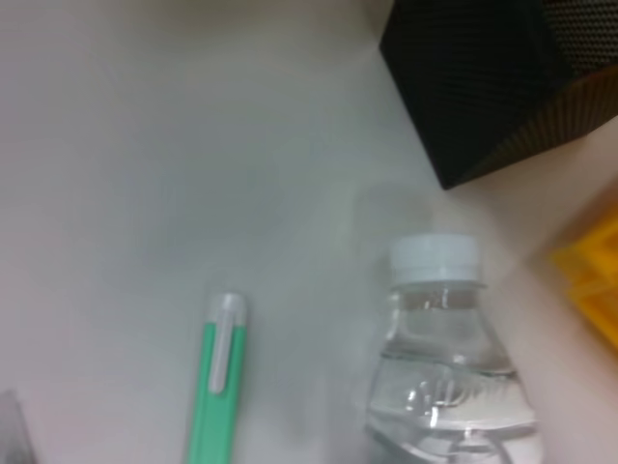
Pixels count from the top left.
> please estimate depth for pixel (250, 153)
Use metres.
0.245 m
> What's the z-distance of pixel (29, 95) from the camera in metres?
0.243 m
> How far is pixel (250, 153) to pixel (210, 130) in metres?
0.019 m
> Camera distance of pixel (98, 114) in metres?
0.243 m
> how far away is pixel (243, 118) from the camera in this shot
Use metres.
0.247 m
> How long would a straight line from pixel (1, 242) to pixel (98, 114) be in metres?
0.063 m
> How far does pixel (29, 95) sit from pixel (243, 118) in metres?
0.088 m
